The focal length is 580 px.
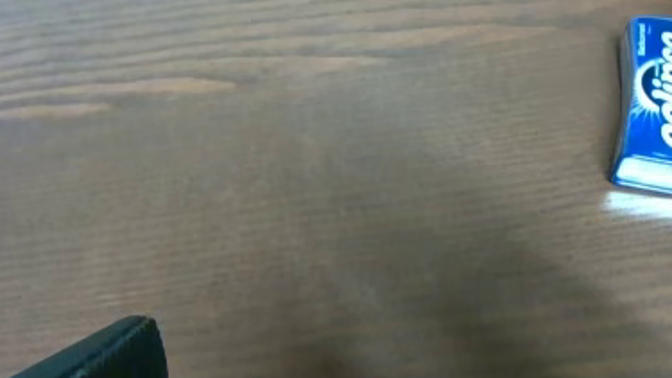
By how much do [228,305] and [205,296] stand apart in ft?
0.033

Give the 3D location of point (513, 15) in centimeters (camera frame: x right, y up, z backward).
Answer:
(9.0, 8.8, -28.0)

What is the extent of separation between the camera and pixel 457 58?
0.887ft

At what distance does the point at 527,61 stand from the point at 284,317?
6.17 inches

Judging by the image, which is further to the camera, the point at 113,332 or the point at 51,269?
the point at 51,269

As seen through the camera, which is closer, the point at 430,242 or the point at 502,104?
the point at 430,242

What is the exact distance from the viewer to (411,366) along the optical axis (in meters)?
0.196

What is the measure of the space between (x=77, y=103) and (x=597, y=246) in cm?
24.8

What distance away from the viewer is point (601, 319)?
0.623ft

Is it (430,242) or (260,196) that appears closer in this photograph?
(430,242)

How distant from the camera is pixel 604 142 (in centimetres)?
22.8

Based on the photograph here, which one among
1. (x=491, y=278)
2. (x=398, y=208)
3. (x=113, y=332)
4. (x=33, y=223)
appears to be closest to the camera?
(x=113, y=332)

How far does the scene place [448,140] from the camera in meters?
0.244

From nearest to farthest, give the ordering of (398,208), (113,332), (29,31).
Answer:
1. (113,332)
2. (398,208)
3. (29,31)

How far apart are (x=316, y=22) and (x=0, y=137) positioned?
15.8 centimetres

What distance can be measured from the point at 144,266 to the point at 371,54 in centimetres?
13.8

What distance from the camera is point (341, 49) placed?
28.8 cm

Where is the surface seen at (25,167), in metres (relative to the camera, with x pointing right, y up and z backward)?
(-0.136, 0.010, -0.282)

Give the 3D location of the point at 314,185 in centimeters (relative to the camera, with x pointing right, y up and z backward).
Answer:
(-0.8, 0.2, -24.5)

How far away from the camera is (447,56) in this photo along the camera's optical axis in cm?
27.2

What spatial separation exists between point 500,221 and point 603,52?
10.5cm

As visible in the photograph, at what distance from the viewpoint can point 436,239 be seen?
0.220 m

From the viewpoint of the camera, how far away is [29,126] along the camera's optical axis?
0.297m
